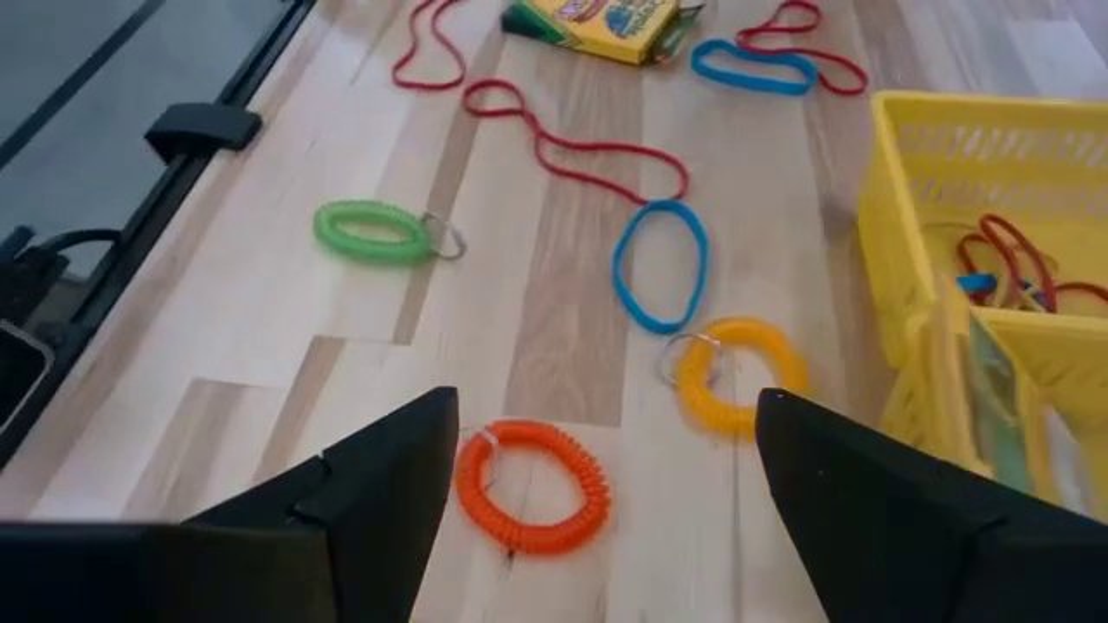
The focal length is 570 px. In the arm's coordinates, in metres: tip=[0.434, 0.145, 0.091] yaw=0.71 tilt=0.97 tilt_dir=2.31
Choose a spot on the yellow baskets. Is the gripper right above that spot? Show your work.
Yellow baskets: at (987, 173)
Where the gripper would land: (598, 537)
Offset right in the picture ≈ 0.176 m
Offset up in the picture ≈ 0.144 m
Picture right, in the arm's axes = (cos(yaw), sin(yaw)) = (cos(0.71), sin(0.71)) = (0.758, 0.652)
Picture up, in the arm's axes = (-sin(yaw), cos(yaw)) = (-0.652, 0.758)
Move = offset right * picture right + offset up * picture up = 0.176 * (0.758, 0.652) + 0.144 * (-0.652, 0.758) = (0.040, 0.224) m
Target = tip + move = (0.434, 0.145) + (0.040, 0.224) = (0.474, 0.369) m
Length of the move = sqrt(0.040^2 + 0.224^2) = 0.228 m
Lined up (within 0.02 m)? 0.228 >= 0.02, so no
